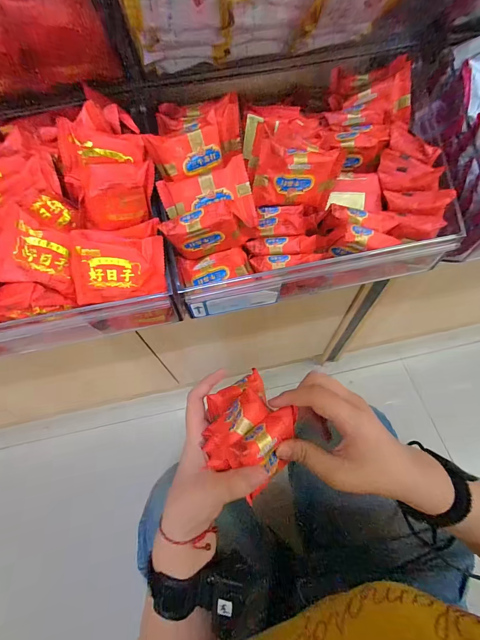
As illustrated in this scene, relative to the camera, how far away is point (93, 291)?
26.4 cm

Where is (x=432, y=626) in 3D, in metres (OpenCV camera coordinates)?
(0.133, 0.211, 0.202)

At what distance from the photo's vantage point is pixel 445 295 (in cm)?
80.6

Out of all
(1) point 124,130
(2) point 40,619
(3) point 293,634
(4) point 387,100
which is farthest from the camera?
(2) point 40,619

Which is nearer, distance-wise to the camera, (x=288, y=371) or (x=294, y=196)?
(x=294, y=196)

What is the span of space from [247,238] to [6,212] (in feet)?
0.68

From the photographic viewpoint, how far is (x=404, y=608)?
0.707ft

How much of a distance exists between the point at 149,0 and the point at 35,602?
1.19m

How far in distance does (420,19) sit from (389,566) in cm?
66.6

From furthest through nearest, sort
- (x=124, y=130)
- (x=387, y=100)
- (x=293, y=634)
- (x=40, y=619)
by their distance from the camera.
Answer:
(x=40, y=619), (x=387, y=100), (x=124, y=130), (x=293, y=634)

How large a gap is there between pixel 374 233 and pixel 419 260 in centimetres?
10.0

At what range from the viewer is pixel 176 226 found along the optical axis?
0.25 meters

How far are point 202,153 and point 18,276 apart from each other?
0.652ft

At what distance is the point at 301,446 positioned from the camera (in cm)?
25.6

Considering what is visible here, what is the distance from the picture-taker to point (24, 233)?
24.3 centimetres

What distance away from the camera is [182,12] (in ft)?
0.72

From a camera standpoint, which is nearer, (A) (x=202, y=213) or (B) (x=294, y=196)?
(A) (x=202, y=213)

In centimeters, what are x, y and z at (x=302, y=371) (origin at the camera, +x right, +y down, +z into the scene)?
(18.6, 15.3, 87.5)

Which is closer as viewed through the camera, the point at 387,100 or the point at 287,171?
the point at 287,171

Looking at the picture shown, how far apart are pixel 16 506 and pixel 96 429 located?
0.28 m

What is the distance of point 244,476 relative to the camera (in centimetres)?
23.2

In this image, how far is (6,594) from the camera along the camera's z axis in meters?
0.72

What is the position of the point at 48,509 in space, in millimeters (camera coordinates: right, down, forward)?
(-544, 538, 833)
